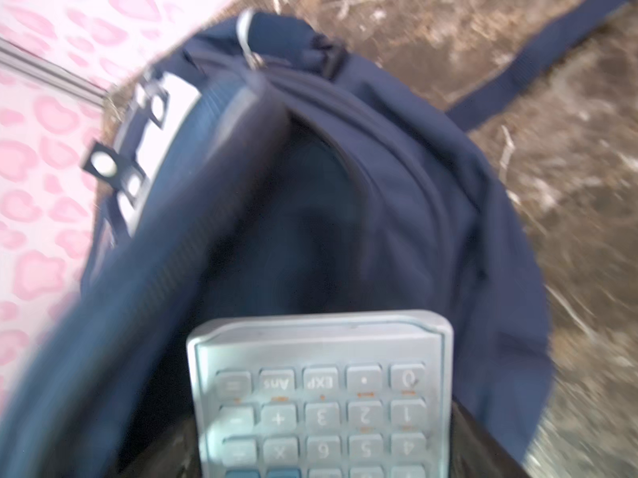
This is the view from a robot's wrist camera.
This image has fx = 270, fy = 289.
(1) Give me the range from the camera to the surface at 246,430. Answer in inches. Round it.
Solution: 3 inches
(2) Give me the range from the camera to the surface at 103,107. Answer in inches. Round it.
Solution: 23 inches
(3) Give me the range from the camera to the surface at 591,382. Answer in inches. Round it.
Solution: 6 inches
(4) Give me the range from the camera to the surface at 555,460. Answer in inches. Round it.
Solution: 6 inches
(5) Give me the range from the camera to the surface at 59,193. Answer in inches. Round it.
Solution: 22 inches
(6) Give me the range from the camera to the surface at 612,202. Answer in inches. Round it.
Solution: 6 inches
